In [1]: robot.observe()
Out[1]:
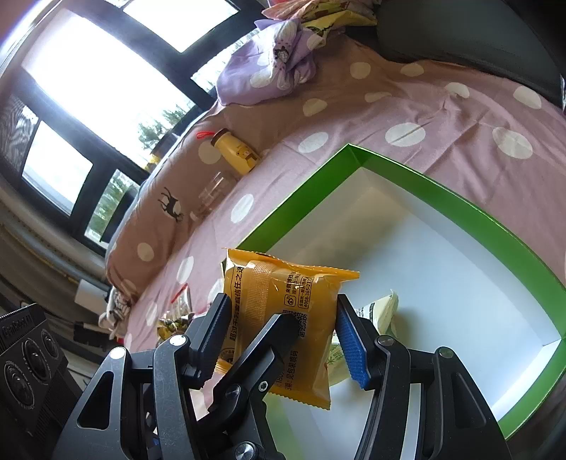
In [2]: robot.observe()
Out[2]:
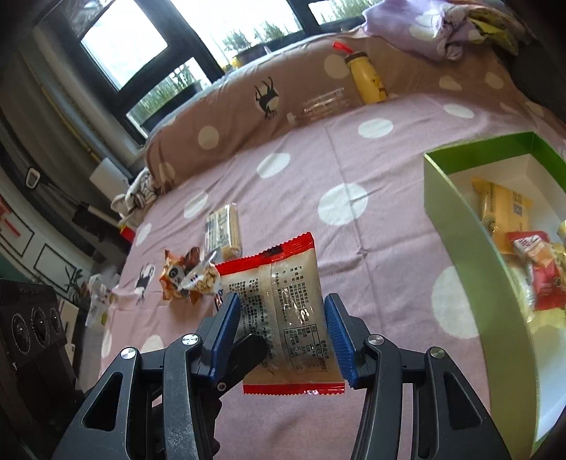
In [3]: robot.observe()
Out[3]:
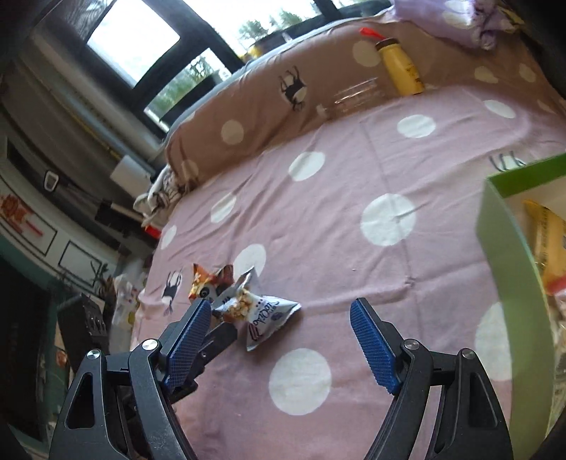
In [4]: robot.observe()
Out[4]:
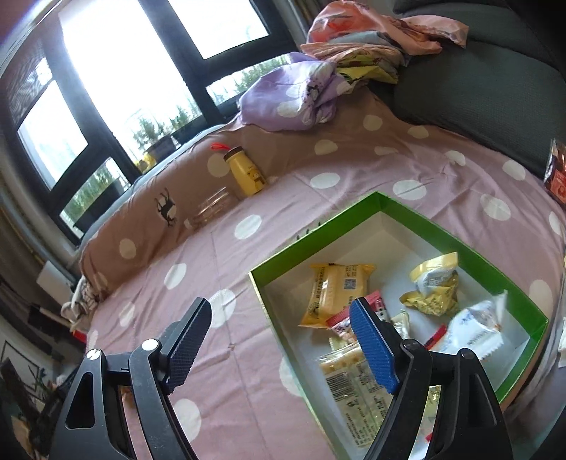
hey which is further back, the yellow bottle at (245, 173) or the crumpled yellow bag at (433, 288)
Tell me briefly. Probably the yellow bottle.
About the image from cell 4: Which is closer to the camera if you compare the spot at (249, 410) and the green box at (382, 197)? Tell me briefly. The spot at (249, 410), by the look of it.
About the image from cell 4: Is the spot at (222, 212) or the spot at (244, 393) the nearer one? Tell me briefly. The spot at (244, 393), it seems.
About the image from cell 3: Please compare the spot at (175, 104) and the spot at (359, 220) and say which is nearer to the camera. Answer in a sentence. The spot at (359, 220) is in front.
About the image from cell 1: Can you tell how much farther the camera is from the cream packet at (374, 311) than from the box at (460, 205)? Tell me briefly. Close to 40 millimetres.
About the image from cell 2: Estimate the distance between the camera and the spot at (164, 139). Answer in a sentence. The spot at (164, 139) sits about 544 millimetres away.
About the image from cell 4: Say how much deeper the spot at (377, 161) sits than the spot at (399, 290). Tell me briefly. Just about 219 millimetres.
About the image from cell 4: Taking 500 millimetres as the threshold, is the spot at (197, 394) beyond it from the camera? no
